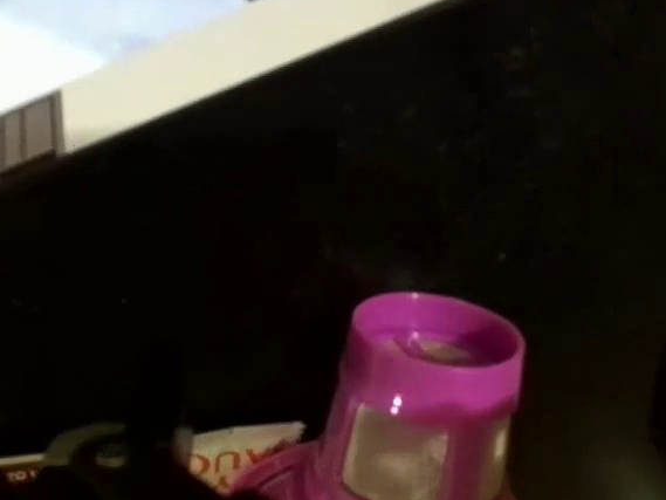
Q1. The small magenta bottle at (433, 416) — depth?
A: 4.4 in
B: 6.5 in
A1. B

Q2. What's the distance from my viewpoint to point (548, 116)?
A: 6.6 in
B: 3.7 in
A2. A

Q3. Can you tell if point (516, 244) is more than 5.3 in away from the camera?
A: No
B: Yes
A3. B

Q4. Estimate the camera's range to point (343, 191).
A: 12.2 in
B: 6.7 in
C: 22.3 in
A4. B

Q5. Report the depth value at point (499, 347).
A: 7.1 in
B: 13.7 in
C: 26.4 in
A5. A

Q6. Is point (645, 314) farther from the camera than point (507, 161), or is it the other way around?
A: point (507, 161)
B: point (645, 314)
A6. B

